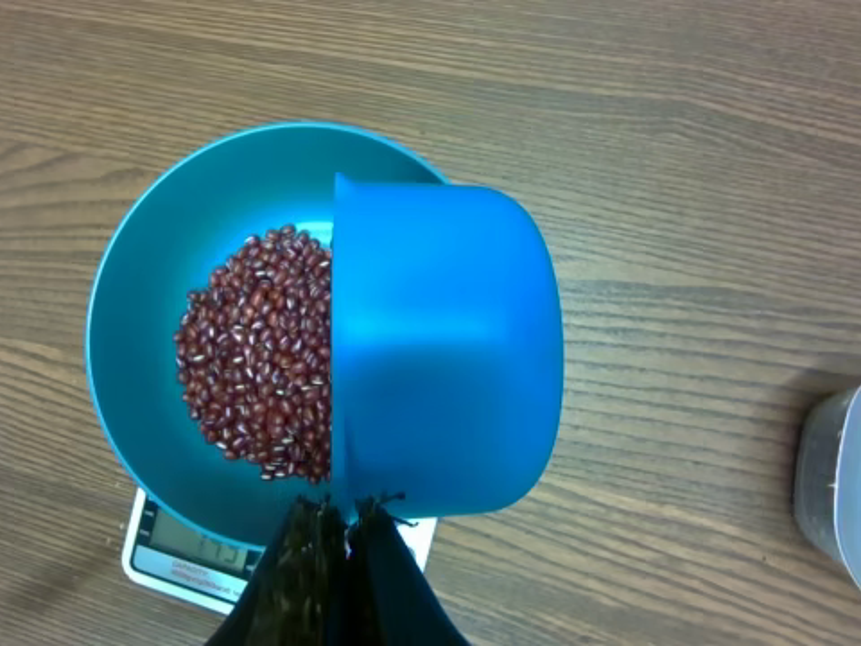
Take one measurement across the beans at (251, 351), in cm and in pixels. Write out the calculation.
Actual size ≈ 10.9 cm
Edge pixels: (251, 461), (253, 235)
Size in pixels = √((253 - 251)² + (461 - 235)²) = 226 px
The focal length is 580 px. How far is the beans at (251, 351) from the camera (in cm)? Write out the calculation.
Depth = focal length · actual size / size in pixels = 580 · 10.9 / 226 = 28.0 cm
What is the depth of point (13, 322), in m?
0.35
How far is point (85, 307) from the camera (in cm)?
34.4
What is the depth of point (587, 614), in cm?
29.1
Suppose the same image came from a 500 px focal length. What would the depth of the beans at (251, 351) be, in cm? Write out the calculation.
Depth = focal length · actual size / size in pixels = 500 · 10.9 / 226 = 24.1 cm
